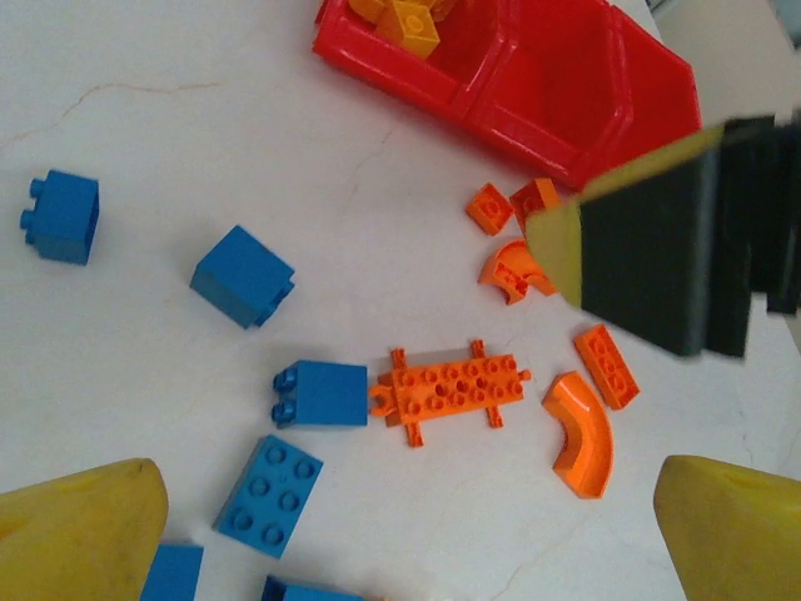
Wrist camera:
Is the width of the blue brick at (240, 276) greater than 0.03 m?
a. No
b. Yes
Answer: b. Yes
The blue brick at (240, 276) is the target. Which way does the orange arch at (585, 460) have to move in the image to reach it, right or left?
a. left
b. right
Answer: a. left
Vertically in the frame, which direction is the orange arch from the blue brick at (240, 276): down or up?
a. up
b. down
Answer: b. down
